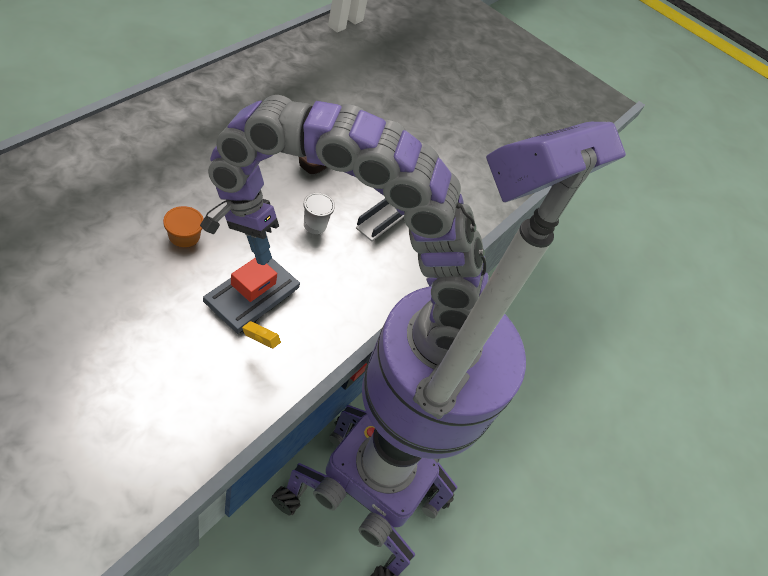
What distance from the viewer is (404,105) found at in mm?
2331

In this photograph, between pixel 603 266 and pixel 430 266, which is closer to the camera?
pixel 430 266

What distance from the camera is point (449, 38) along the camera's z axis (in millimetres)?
2645

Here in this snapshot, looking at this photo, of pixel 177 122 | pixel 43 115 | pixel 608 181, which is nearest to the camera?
pixel 177 122

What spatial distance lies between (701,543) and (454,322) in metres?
1.92

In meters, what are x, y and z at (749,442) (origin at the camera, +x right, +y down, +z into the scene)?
(1.635, 0.691, 2.921)

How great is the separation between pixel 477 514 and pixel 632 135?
2727mm

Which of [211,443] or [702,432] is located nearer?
[211,443]

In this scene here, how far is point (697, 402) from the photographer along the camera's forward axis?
117.62 inches

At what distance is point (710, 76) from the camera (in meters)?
4.74

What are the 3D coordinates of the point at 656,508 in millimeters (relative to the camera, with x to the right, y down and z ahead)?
(1098, 888, 2631)

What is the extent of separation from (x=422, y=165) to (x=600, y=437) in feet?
6.71

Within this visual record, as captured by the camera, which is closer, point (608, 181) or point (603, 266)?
point (603, 266)

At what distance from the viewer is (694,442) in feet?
9.37

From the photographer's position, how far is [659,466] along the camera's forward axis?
2747 mm

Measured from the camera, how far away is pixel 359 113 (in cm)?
109.3

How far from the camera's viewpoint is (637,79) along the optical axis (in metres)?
4.50

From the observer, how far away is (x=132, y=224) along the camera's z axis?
69.93 inches

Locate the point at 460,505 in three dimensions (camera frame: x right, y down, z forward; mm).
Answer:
(288, 819, 2460)

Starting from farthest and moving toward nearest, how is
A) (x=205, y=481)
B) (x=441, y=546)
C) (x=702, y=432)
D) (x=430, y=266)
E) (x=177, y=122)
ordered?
(x=702, y=432)
(x=441, y=546)
(x=177, y=122)
(x=205, y=481)
(x=430, y=266)

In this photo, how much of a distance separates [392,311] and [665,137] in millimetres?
3353

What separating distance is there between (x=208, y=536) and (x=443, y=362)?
4.444 feet

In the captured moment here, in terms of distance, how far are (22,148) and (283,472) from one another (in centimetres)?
136.5
